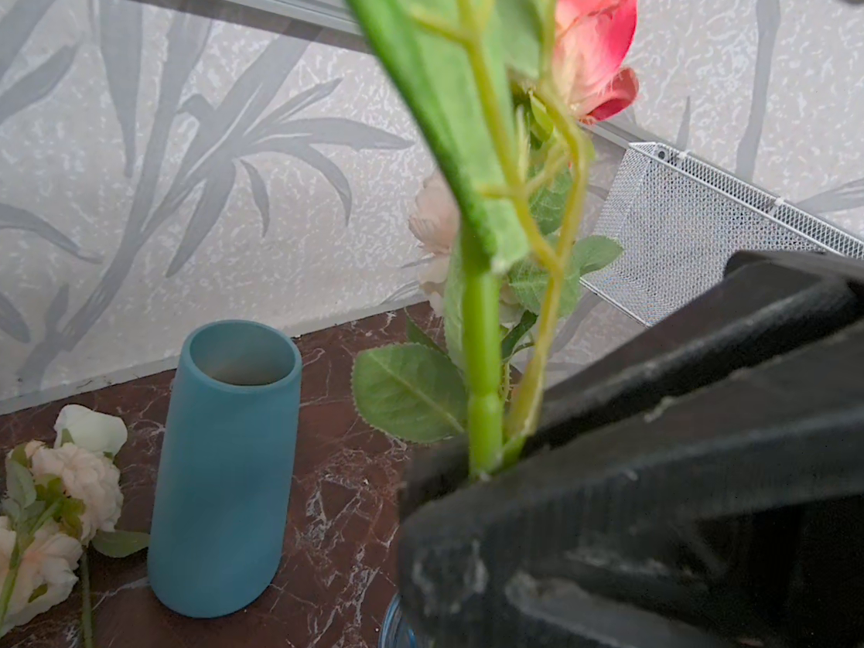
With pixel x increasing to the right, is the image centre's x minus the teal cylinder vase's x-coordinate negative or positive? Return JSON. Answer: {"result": "positive"}
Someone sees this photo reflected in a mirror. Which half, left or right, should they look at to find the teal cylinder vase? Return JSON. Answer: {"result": "right"}
